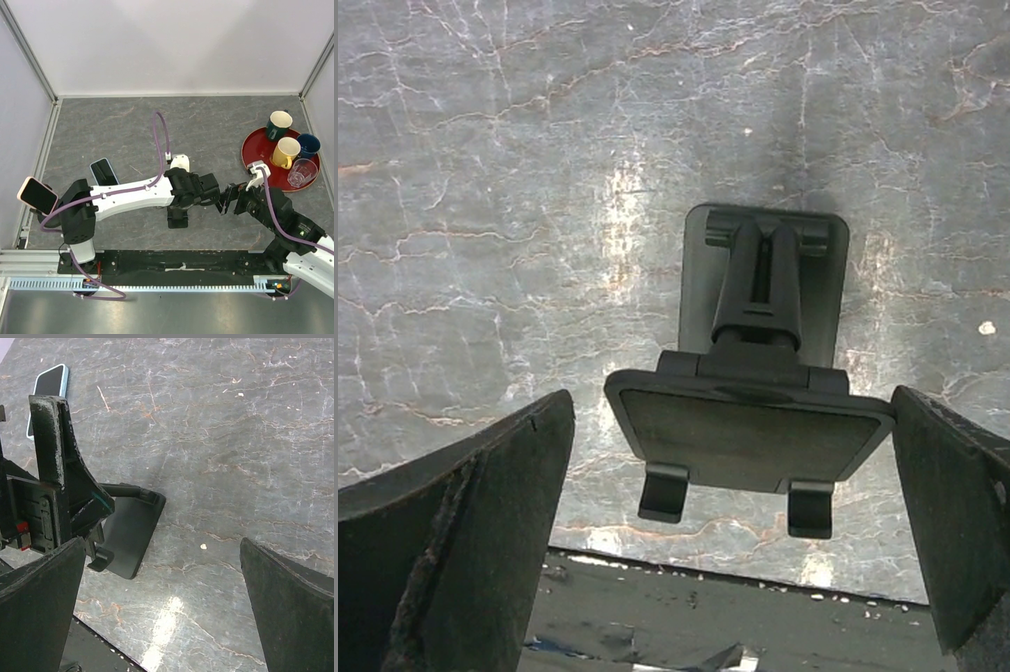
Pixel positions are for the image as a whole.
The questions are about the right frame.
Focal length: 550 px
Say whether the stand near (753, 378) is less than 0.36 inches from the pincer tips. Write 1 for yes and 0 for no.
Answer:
0
